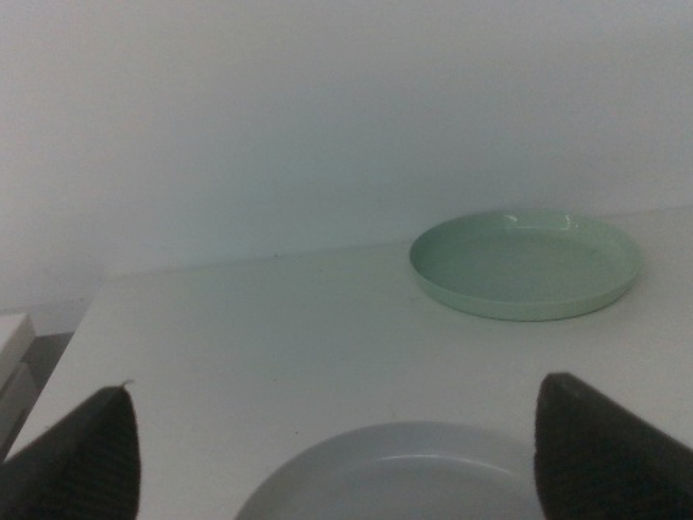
Could you check if the green bowl near (527, 263) is closer to the camera than 80cm? Answer: Yes
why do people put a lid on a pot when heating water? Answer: A lid keeps heat in, so the water boils faster.
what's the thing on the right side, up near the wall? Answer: It's a shallow, pale green round dish with a low rim.
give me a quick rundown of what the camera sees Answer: Two shallow round dishes, one pale green and one grey, sit on a white table against a pale wall, with dark gripper fingers at the bottom corners.
